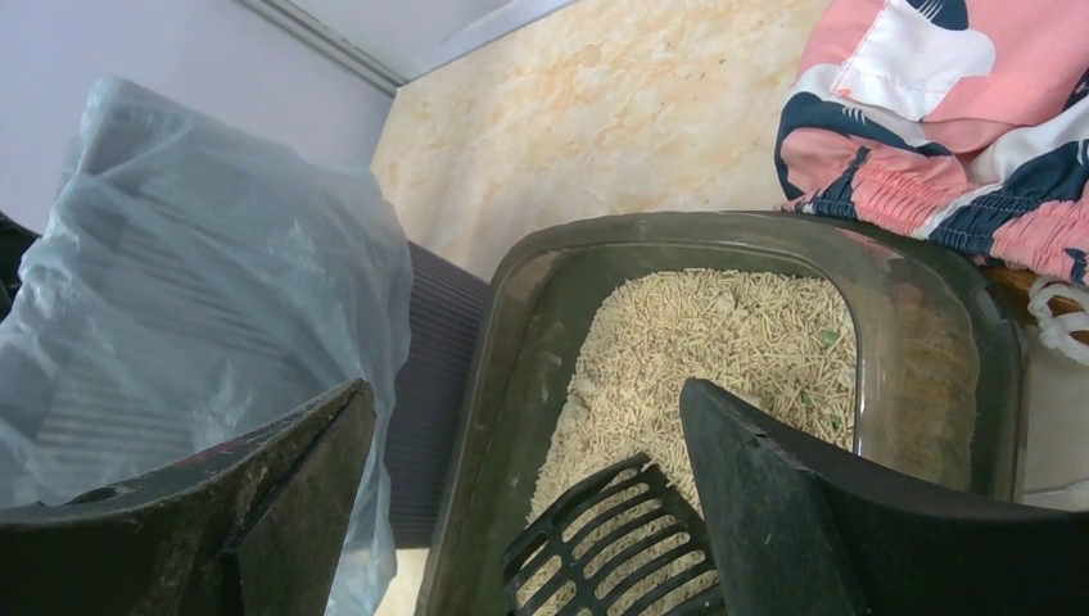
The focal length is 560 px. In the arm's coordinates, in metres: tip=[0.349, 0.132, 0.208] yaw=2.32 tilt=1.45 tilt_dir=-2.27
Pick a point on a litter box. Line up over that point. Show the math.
Litter box: at (719, 227)
Going straight down, the gripper lands at: (788, 488)
Offset right in the image ≈ 0.030 m, after correcting for the viewing angle (in raw pixels, the point is left of the landing spot)
Offset up in the image ≈ 0.080 m
Image right, in the arm's axes = (cos(yaw), sin(yaw)) = (cos(2.32), sin(2.32)) = (-0.681, 0.732)
Image up, in the arm's axes = (-sin(yaw), cos(yaw)) = (-0.732, -0.681)
Move = offset right · image right + offset up · image up = 0.030 · (-0.681, 0.732) + 0.080 · (-0.732, -0.681) = (-0.079, -0.033) m
Goal = tip + move = (0.349, 0.132) + (-0.079, -0.033) = (0.270, 0.099) m
Distance to move = √((-0.079)² + (-0.033)²) = 0.086 m
Lined up to begin with (within 0.02 m)? 0.086 ≥ 0.02, so no
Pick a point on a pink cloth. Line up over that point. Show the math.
Pink cloth: at (950, 116)
Going straight down, the gripper lands at: (788, 488)
Offset right in the image ≈ 0.113 m
Offset up in the image ≈ 0.117 m
Image right, in the arm's axes = (cos(yaw), sin(yaw)) = (cos(2.32), sin(2.32)) = (-0.681, 0.732)
Image up, in the arm's axes = (-sin(yaw), cos(yaw)) = (-0.732, -0.681)
Move = offset right · image right + offset up · image up = 0.113 · (-0.681, 0.732) + 0.117 · (-0.732, -0.681) = (-0.163, 0.003) m
Goal = tip + move = (0.349, 0.132) + (-0.163, 0.003) = (0.186, 0.135) m
Distance to move = √((-0.163)² + 0.003²) = 0.163 m
Lined up to begin with (within 0.02 m)? 0.163 ≥ 0.02, so no
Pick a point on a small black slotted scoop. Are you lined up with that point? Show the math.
Small black slotted scoop: at (609, 539)
Going straight down, the gripper lands at: (788, 488)
Offset right in the image ≈ -0.094 m
Offset up in the image ≈ -0.013 m
Image right, in the arm's axes = (cos(yaw), sin(yaw)) = (cos(2.32), sin(2.32)) = (-0.681, 0.732)
Image up, in the arm's axes = (-sin(yaw), cos(yaw)) = (-0.732, -0.681)
Move = offset right · image right + offset up · image up = -0.094 · (-0.681, 0.732) + (-0.013) · (-0.732, -0.681) = (0.074, -0.060) m
Goal = tip + move = (0.349, 0.132) + (0.074, -0.060) = (0.423, 0.072) m
Distance to move = √(0.074² + (-0.060)²) = 0.095 m
Lined up (within 0.02 m)? 0.095 ≥ 0.02, so no
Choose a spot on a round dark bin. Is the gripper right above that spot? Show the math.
Round dark bin: at (432, 385)
Going straight down, the gripper lands at: (788, 488)
Offset right in the image ≈ -0.182 m
Offset up in the image ≈ 0.082 m
Image right, in the arm's axes = (cos(yaw), sin(yaw)) = (cos(2.32), sin(2.32)) = (-0.681, 0.732)
Image up, in the arm's axes = (-sin(yaw), cos(yaw)) = (-0.732, -0.681)
Move = offset right · image right + offset up · image up = -0.182 · (-0.681, 0.732) + 0.082 · (-0.732, -0.681) = (0.064, -0.189) m
Goal = tip + move = (0.349, 0.132) + (0.064, -0.189) = (0.413, -0.057) m
Distance to move = √(0.064² + (-0.189)²) = 0.200 m
Lined up (within 0.02 m)? 0.200 ≥ 0.02, so no
